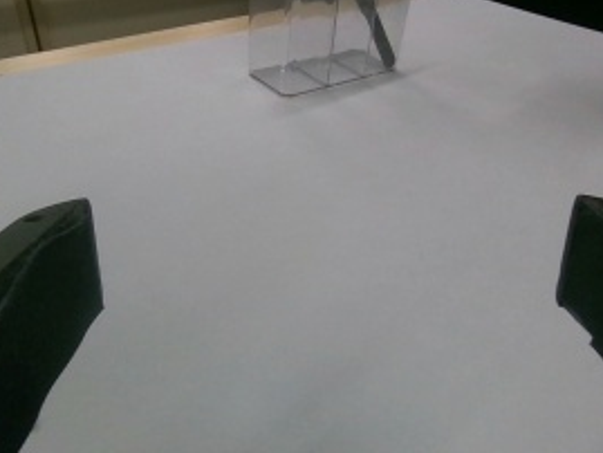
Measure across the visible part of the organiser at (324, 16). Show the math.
Physical size ≈ 13.0 cm
Endpoints: (249, 16), (404, 16)
Size in pixels = 404 - 249 = 155 px
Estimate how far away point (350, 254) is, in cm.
24.4
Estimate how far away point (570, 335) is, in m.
0.210
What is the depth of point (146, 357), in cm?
19.0
